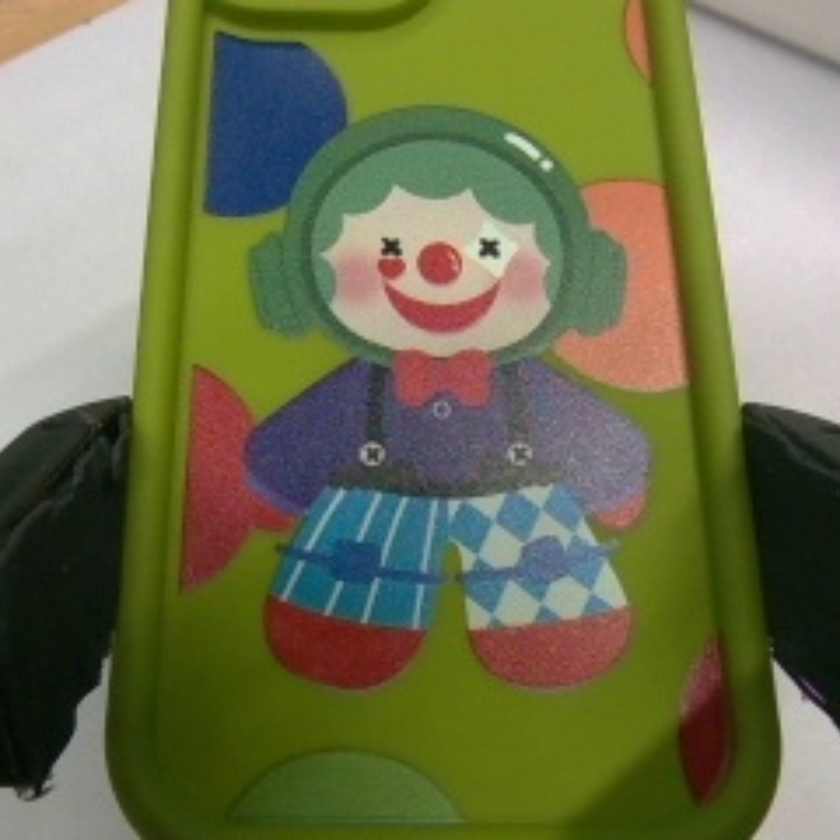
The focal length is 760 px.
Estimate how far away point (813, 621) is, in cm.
7.4
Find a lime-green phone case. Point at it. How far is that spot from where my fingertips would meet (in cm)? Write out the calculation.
Where the fingertips would meet: at (425, 471), depth ≈ 11.4 cm
Lime-green phone case: at (439, 649), depth ≈ 8.0 cm
Ahead = object depth - fingertip depth = 8.0 - 11.4 = -3.4 cm
Right of the fingertips ≈ -0.1 cm
Down from the fingertips ≈ 1.7 cm
Distance = √(ahead² + right² + down²) = √((-3.4)² + (-0.1)² + 1.7²) = 3.8 cm
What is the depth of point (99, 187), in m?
0.267
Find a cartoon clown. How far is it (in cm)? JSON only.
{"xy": [446, 453], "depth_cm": 8.6}
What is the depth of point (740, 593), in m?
0.081
